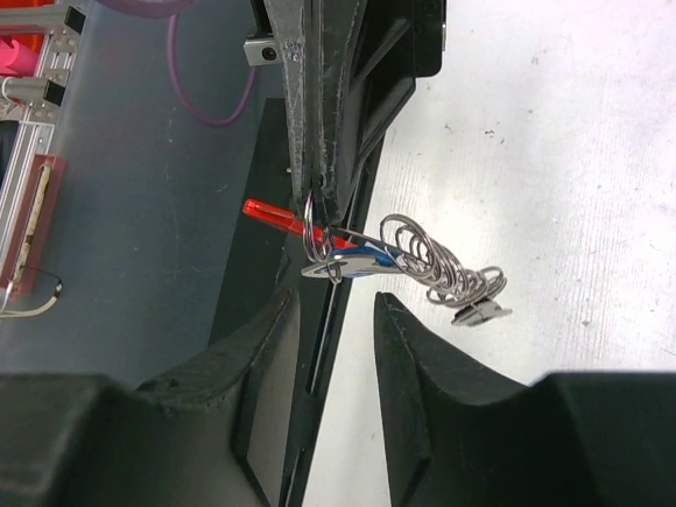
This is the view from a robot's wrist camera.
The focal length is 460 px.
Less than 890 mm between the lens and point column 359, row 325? yes
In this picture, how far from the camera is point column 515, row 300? 422 mm
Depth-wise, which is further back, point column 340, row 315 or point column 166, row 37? point column 166, row 37
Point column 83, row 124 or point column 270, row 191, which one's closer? point column 270, row 191
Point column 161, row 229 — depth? 594 mm
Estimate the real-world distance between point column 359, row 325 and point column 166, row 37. 495 mm
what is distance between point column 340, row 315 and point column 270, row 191 167 mm
